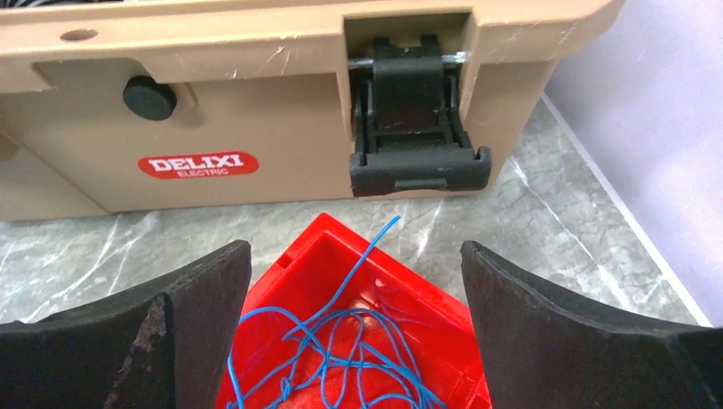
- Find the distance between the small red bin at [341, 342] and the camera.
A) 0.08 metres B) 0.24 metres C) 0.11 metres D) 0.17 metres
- B
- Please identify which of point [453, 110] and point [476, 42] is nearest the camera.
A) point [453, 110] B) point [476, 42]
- B
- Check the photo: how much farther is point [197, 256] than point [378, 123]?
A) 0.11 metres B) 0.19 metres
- A
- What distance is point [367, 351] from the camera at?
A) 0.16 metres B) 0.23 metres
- B
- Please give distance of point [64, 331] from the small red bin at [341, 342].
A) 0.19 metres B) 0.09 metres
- A
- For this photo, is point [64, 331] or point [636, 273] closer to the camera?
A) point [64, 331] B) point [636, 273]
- A
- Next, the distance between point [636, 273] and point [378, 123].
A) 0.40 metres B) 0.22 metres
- B
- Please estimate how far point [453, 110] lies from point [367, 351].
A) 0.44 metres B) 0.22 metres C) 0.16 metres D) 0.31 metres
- C
